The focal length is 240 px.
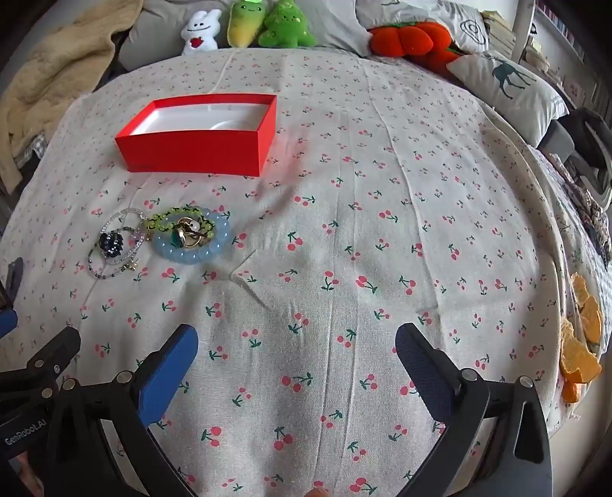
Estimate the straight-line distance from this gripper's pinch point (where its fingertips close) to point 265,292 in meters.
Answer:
0.044

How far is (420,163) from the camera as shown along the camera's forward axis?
261 mm

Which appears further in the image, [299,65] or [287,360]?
[299,65]

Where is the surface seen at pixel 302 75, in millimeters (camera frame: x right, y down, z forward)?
(6, -359, 358)

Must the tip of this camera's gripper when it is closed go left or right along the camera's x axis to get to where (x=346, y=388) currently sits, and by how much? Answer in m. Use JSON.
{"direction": "right", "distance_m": 0.029}

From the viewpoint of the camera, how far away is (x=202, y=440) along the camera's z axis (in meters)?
0.104

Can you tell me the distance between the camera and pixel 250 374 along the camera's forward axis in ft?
0.439

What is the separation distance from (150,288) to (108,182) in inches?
7.15

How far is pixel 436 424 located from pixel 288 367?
0.382 feet

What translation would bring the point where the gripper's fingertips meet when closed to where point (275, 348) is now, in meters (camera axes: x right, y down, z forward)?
(-0.016, 0.022, 0.014)

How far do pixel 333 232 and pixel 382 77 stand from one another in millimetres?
443

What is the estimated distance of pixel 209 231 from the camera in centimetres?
19.1

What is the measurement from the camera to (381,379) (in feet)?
0.435

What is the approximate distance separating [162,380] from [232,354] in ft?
0.242

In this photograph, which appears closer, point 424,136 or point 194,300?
point 194,300

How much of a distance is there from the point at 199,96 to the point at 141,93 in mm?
306

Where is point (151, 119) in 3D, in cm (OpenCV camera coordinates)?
(-20.1, -18.8, 23.0)

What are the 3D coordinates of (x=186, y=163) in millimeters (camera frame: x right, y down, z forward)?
(-124, -104, 223)

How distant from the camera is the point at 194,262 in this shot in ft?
0.589

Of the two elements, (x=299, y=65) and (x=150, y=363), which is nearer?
(x=150, y=363)

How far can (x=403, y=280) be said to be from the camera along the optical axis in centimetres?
17.7

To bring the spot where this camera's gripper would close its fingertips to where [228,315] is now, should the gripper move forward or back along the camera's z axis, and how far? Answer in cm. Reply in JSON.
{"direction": "forward", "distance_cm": 2.3}

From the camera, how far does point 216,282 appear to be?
168 mm

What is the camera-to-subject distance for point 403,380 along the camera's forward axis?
131mm

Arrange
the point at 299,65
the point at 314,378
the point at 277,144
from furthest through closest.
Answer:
1. the point at 299,65
2. the point at 277,144
3. the point at 314,378

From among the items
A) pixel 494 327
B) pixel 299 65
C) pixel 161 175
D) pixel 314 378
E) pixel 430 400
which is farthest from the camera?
pixel 299 65

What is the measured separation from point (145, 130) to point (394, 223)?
31.7 centimetres
